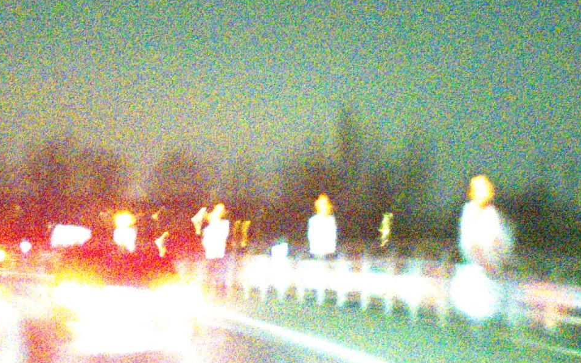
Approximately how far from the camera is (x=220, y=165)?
32727 millimetres

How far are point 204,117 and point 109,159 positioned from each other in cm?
816

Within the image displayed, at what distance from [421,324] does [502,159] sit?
3315 millimetres

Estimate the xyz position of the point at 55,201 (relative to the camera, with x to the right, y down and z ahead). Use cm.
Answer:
(-1108, 91, 4630)

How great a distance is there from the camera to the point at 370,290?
21.8 m

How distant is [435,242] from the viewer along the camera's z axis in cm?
1793

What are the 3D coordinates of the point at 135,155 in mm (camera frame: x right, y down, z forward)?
(-6219, -979, 39540)

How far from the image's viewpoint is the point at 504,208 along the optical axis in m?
17.8

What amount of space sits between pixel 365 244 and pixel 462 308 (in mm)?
7805

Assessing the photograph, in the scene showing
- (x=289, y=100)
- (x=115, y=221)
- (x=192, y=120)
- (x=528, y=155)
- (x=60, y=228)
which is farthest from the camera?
(x=60, y=228)

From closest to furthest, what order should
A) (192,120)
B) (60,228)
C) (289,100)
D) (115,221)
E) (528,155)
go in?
(528,155), (289,100), (192,120), (115,221), (60,228)

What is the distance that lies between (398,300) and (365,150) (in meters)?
6.06

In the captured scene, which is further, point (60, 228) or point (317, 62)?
point (60, 228)

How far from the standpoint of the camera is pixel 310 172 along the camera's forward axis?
1000 inches

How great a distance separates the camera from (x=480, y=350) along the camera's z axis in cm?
1484

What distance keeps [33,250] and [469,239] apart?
32047mm

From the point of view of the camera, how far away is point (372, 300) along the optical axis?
71.8 feet

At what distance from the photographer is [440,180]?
1808 centimetres

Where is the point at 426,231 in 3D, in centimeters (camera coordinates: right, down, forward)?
(250, 89, 1811)

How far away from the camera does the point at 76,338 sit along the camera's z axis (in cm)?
1032

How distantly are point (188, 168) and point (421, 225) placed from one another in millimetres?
15727

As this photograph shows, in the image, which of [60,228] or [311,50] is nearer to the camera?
[311,50]
